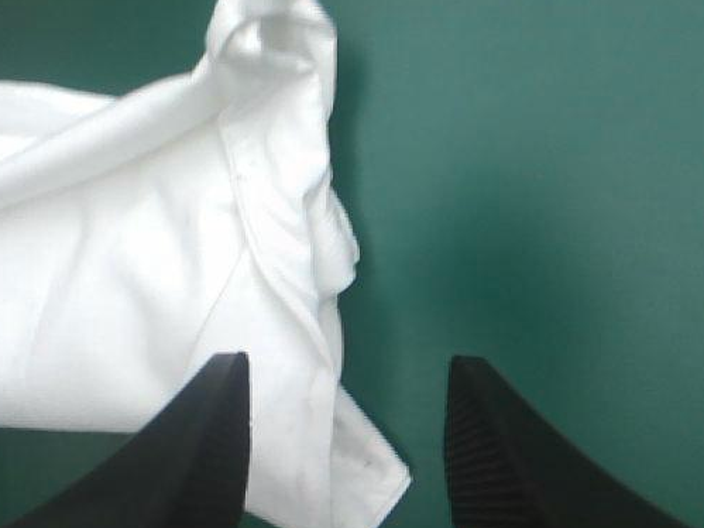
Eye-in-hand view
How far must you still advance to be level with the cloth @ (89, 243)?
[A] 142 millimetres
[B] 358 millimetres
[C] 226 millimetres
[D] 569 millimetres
[A]

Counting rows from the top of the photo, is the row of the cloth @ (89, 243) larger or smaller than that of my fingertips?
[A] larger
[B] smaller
[B]

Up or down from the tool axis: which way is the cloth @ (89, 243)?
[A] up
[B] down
[B]

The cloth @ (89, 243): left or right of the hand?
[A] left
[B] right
[A]

